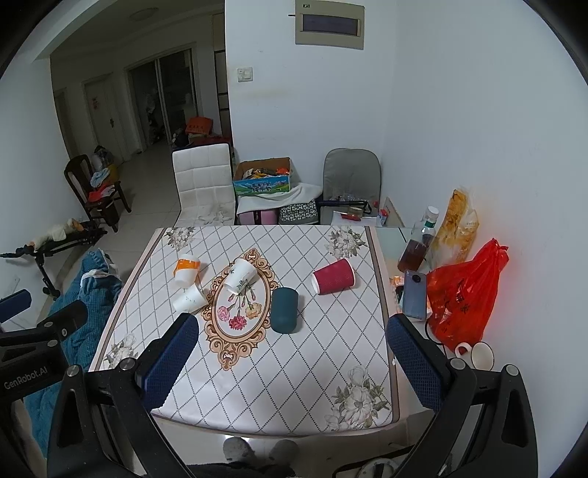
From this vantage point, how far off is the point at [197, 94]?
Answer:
3.084 metres
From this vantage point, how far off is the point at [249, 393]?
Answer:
0.426 metres
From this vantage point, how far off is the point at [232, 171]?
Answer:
1.316 metres
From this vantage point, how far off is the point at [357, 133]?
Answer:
1.214 metres
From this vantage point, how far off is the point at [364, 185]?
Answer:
1.379 metres
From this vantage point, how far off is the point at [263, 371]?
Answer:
0.465 metres
